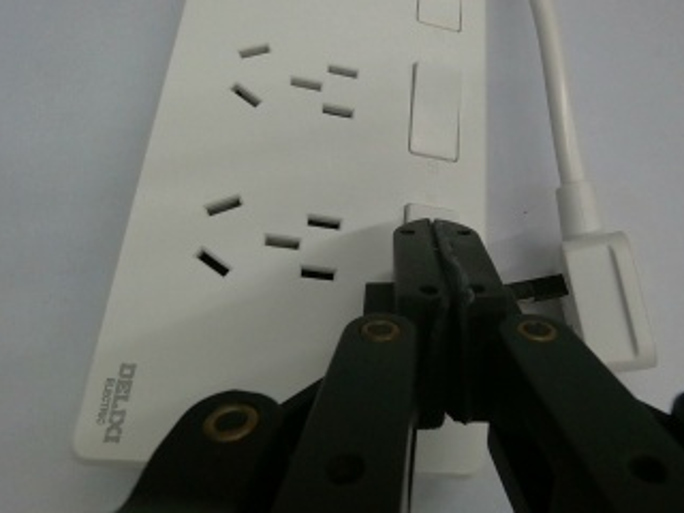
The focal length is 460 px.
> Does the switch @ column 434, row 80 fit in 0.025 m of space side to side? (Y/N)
Y
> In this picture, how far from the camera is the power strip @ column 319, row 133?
11.9 cm
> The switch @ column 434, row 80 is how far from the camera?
13.1 cm
